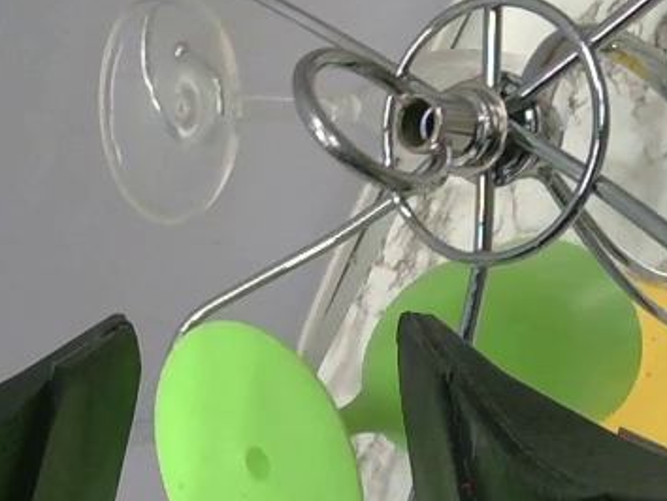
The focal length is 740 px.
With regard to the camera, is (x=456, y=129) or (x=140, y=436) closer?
(x=456, y=129)

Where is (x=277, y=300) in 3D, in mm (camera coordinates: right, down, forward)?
(-50, 44, 660)

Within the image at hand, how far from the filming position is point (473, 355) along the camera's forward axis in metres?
0.118

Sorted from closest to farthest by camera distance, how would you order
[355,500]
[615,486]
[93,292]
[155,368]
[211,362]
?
1. [615,486]
2. [355,500]
3. [211,362]
4. [93,292]
5. [155,368]

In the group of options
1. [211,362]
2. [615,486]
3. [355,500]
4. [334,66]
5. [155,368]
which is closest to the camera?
[615,486]

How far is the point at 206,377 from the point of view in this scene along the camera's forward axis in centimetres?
19.1

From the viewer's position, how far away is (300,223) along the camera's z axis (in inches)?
24.38

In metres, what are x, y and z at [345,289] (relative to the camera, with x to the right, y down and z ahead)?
(0.010, 0.034, 0.658)

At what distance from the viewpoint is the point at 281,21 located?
0.491 metres

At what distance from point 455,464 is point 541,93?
0.087m

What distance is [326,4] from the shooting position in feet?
1.658

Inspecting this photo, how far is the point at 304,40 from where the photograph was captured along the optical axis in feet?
1.676

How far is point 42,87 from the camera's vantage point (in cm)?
42.2

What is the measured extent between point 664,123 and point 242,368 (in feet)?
1.187

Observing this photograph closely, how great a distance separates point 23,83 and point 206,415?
0.973 feet

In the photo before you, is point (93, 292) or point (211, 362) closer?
point (211, 362)

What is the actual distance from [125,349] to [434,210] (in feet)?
1.520

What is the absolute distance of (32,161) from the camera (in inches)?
17.52

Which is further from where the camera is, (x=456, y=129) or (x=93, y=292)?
(x=93, y=292)

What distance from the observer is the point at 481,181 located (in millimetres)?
158

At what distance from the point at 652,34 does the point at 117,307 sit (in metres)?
0.411

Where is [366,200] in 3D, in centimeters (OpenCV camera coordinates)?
(2.8, -4.3, 63.7)

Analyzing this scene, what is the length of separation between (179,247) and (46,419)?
18.57 inches
